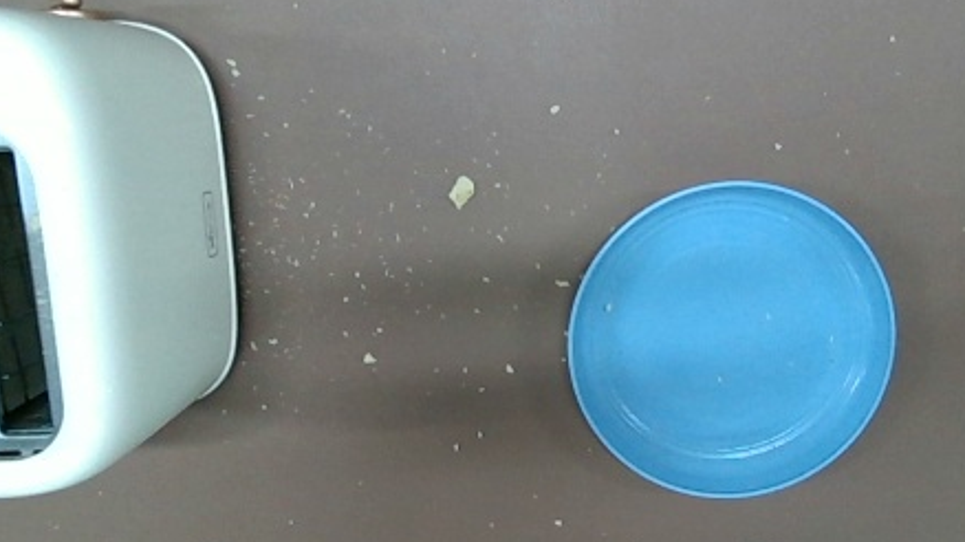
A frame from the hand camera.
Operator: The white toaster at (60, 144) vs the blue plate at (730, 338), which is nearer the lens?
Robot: The white toaster
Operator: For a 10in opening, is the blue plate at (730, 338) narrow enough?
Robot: Yes
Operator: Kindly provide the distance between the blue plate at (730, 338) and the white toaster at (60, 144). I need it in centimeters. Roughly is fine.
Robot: 38cm
